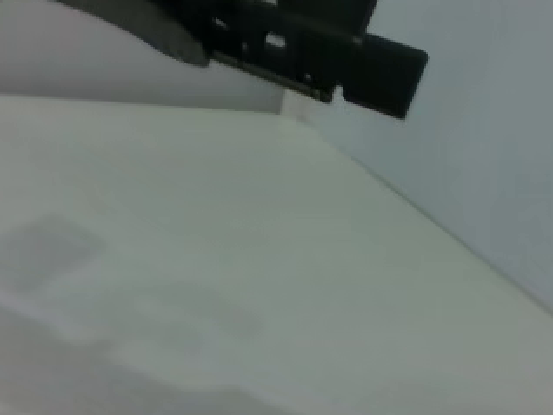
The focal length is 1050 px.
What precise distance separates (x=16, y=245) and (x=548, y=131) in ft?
0.92

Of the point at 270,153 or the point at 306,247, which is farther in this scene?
the point at 270,153

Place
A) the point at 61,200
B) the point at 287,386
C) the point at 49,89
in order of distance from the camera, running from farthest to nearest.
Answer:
1. the point at 49,89
2. the point at 61,200
3. the point at 287,386

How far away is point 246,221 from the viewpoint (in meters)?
0.59

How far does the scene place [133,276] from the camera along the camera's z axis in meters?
0.50

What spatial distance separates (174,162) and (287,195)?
0.07 meters

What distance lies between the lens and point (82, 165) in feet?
1.98

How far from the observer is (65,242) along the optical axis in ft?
1.69

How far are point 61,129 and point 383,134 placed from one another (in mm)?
204

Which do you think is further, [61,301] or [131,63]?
[131,63]

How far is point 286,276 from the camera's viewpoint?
1.758 feet

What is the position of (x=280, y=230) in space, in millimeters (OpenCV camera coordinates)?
(2, 13, 588)

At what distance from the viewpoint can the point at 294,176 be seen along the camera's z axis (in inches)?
26.30

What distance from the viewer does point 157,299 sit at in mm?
484

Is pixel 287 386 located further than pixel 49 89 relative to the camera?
No

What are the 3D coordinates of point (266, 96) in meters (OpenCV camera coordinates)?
(-0.007, -0.081, 0.765)

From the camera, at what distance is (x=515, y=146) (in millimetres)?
584

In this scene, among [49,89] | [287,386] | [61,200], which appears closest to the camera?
[287,386]

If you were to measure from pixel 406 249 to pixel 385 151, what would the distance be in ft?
0.34

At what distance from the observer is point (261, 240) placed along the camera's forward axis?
57.1cm

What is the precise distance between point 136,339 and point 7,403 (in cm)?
7.3

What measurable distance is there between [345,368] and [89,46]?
0.32 metres

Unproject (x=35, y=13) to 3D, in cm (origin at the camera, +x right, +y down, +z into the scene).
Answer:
(-15.0, -12.1, 66.7)
